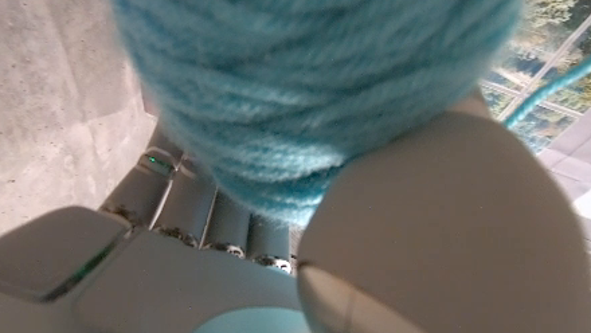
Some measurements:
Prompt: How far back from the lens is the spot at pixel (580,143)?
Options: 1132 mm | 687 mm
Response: 687 mm

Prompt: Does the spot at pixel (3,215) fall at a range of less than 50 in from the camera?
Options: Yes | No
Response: Yes

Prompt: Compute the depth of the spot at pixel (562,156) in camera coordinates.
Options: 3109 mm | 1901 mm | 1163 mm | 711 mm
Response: 711 mm

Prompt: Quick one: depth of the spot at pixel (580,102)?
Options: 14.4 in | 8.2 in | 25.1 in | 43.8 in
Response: 25.1 in

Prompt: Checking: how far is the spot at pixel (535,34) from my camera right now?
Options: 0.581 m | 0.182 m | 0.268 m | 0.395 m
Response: 0.581 m

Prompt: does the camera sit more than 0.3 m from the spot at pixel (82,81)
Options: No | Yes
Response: Yes

